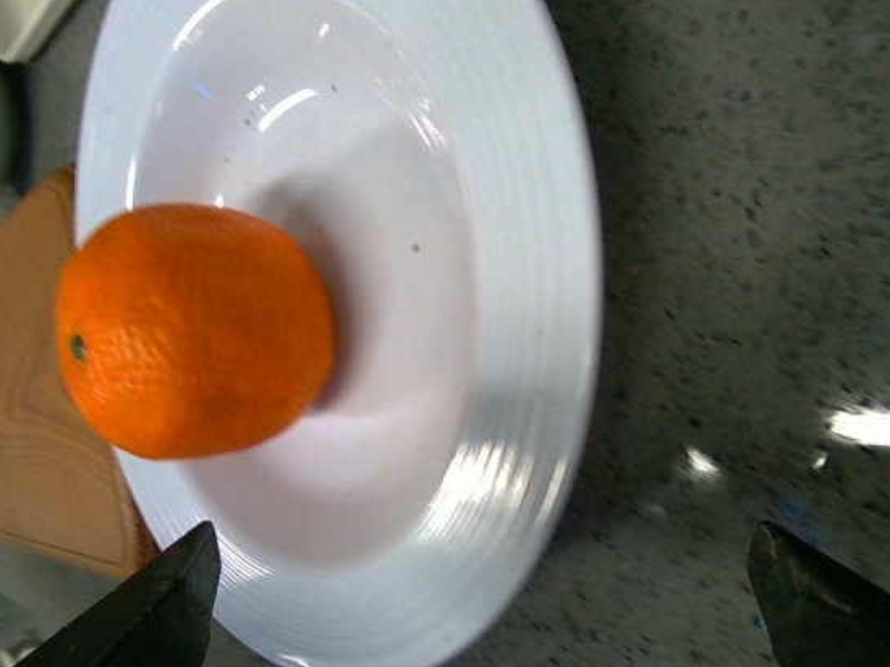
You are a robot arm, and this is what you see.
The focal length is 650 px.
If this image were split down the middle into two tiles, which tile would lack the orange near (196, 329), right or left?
right

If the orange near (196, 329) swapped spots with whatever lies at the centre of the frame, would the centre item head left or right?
left

